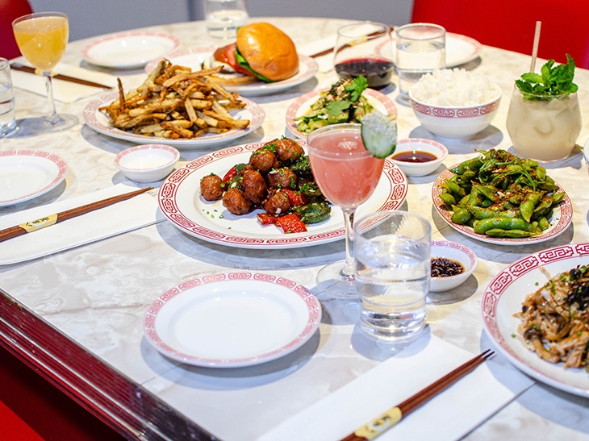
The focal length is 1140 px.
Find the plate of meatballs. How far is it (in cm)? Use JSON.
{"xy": [262, 197], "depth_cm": 125.1}
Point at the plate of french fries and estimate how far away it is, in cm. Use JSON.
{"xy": [174, 110], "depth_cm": 147.4}
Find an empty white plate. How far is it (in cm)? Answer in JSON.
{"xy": [232, 320], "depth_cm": 106.7}
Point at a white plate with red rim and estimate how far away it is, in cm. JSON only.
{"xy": [248, 225], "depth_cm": 123.8}
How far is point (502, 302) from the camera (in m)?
1.051
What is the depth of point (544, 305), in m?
1.022
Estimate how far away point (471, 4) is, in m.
1.891
